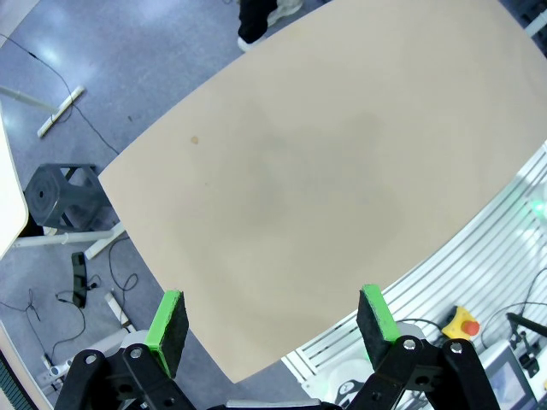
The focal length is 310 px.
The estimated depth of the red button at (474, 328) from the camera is 2.0 feet.
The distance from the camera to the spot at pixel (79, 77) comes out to 5.7 feet.
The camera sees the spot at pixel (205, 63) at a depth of 5.3 feet.
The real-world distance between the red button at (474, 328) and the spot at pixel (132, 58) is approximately 7.1 feet.
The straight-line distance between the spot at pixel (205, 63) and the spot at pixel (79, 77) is 3.2 feet.
